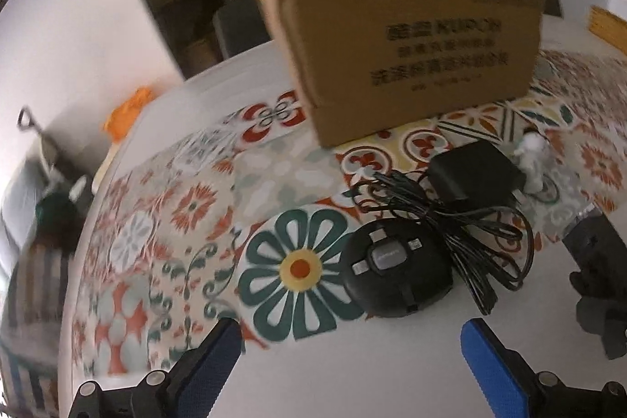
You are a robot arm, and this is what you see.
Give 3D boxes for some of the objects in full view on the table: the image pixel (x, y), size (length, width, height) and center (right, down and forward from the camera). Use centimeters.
black coiled cable: [396, 193]; [11.9, 7.5, 2.7]; [8.2, -0.2, 15.2] cm

